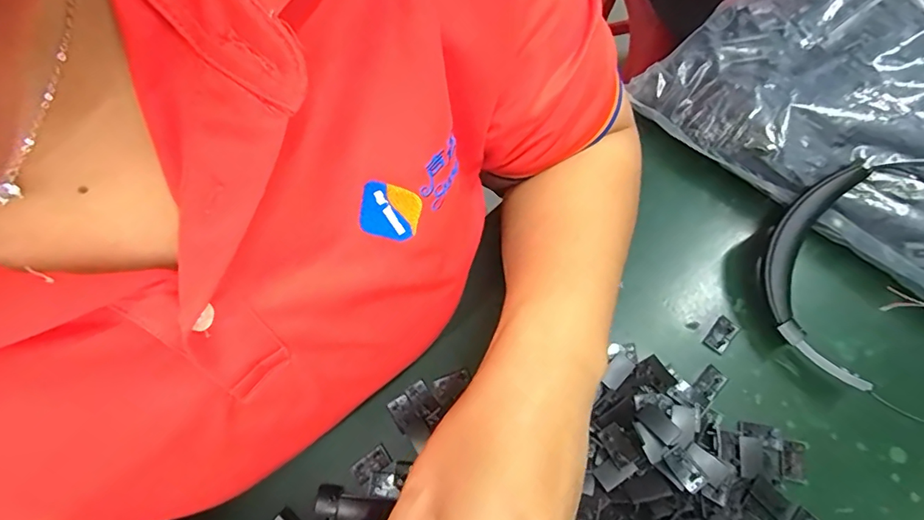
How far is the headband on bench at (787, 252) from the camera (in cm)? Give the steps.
Endpoints: (859, 163), (857, 389)
True span ~ 15.3 cm
Span in the image = sqrt((859 - 857)**2 + (389 - 163)**2) = 226 px
Focal length ~ 490 px
Distance from the camera = focal length * true span / span in the image = 490 * 15.3 / 226 = 33.2 cm
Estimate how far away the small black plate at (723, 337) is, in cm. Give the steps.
Endpoints: (731, 321), (711, 349)
True span ~ 2.5 cm
Span in the image = sqrt((731 - 711)**2 + (349 - 321)**2) = 34 px
Distance from the camera = focal length * true span / span in the image = 490 * 2.5 / 34 = 36.0 cm
